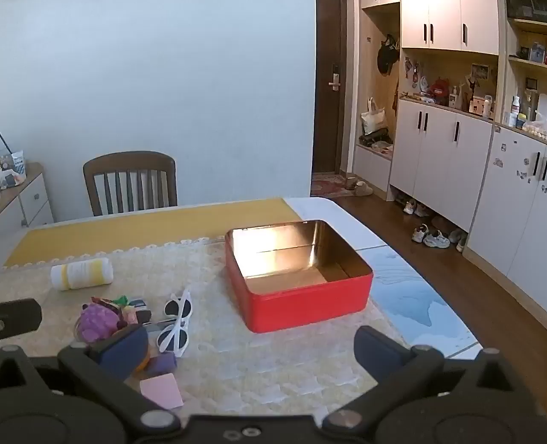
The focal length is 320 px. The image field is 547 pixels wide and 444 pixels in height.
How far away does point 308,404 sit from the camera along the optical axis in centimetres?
29.9

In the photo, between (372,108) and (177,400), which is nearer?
(177,400)

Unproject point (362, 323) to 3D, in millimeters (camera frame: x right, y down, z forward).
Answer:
(126, 139, 416)

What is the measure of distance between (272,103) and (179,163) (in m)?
0.505

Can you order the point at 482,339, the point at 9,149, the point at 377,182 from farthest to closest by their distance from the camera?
1. the point at 377,182
2. the point at 482,339
3. the point at 9,149

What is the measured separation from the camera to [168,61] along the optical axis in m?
1.170

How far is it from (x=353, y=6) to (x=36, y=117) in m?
2.959

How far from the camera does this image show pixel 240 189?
5.014 ft

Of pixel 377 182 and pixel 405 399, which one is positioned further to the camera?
pixel 377 182

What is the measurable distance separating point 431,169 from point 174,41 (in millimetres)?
2000

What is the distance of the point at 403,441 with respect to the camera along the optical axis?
4.4cm

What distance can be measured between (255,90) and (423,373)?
4.704 ft

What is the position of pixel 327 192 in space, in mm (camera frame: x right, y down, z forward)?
(513, -286, 3012)

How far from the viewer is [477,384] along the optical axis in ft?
0.204

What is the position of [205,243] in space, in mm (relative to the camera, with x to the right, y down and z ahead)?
(-132, 41, 605)

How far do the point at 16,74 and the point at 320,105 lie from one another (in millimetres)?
2744

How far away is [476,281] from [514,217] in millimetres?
491

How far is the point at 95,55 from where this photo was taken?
1040mm

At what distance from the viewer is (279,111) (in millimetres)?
1430

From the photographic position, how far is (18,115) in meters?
0.999

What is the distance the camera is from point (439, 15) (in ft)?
5.750

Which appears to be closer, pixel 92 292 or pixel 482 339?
pixel 92 292

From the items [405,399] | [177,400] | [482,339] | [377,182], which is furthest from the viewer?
[377,182]
